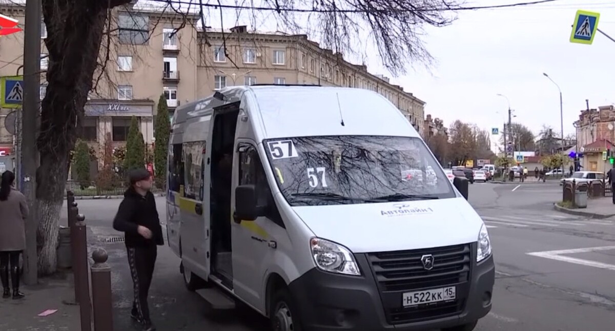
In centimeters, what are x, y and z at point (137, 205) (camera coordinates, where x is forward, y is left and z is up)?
(728, 189, -45)

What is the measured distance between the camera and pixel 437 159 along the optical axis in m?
7.63

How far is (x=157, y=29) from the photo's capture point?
1166cm

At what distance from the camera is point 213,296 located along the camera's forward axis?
798 cm

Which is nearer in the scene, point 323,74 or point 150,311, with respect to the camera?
point 150,311

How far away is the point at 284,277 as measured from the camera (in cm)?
579

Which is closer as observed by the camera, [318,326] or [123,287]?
[318,326]

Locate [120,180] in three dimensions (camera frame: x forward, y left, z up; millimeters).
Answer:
(42094, 11978, -969)

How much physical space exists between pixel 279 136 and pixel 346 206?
1.13m

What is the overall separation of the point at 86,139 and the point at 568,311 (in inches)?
1955

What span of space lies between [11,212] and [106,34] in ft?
9.90

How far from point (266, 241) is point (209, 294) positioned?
230cm

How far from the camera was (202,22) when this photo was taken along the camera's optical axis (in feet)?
32.8

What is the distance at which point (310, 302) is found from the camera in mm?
5480

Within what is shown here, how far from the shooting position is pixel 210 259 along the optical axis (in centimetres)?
807

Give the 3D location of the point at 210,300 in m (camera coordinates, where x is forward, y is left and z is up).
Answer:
(7.80, 1.15, -1.60)

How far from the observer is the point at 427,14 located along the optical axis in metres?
10.0

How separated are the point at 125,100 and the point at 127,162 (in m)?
12.1

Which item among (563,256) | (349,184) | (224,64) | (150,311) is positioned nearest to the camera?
(349,184)

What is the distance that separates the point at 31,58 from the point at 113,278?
3.86 metres

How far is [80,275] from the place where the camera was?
24.1 feet

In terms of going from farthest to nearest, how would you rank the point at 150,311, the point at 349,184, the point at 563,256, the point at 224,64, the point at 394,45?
1. the point at 224,64
2. the point at 563,256
3. the point at 394,45
4. the point at 150,311
5. the point at 349,184

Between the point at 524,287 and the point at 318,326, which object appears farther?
the point at 524,287
